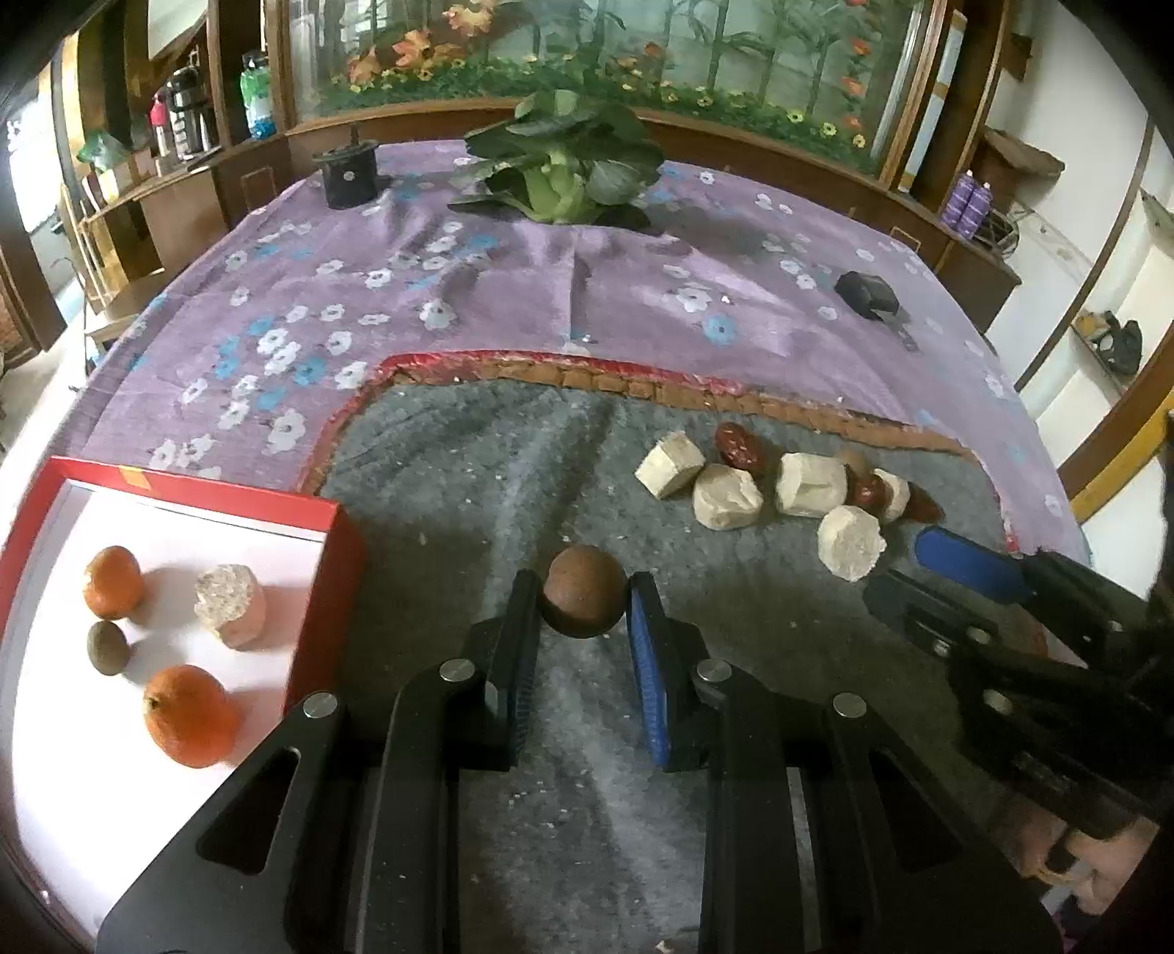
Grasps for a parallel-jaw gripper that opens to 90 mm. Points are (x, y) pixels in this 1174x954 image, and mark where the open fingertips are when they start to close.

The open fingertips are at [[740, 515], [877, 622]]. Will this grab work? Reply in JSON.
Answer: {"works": false, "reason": "slips"}

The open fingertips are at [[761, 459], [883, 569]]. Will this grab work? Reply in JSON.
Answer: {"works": true}

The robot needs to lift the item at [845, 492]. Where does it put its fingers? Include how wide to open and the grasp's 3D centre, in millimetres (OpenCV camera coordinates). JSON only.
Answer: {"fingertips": [[823, 444], [862, 604]], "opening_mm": 86, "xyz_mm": [120, 17, 182]}

